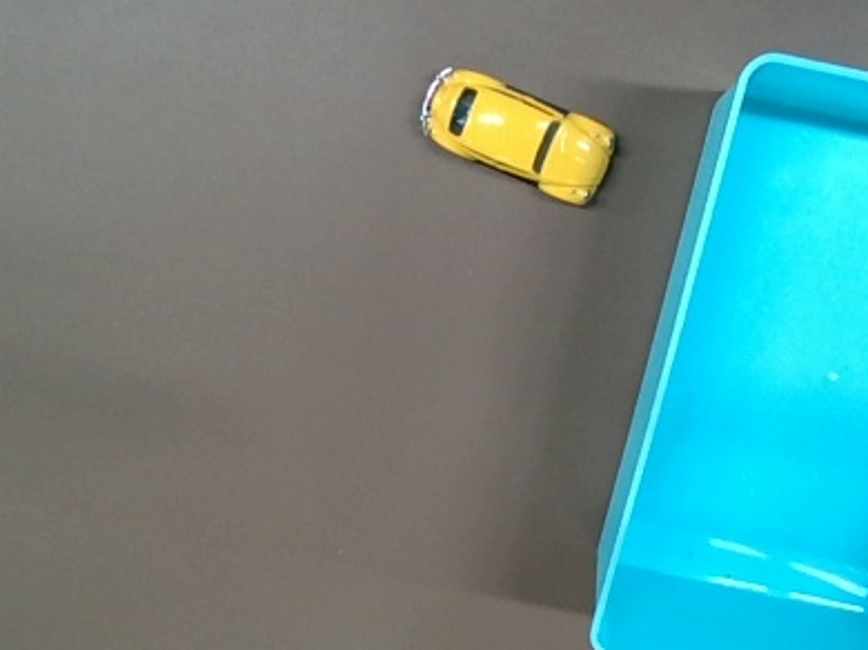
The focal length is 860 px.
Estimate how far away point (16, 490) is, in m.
0.586
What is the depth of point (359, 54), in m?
0.498
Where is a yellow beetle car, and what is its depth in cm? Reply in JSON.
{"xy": [479, 116], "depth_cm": 47.3}
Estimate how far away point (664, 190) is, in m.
0.506
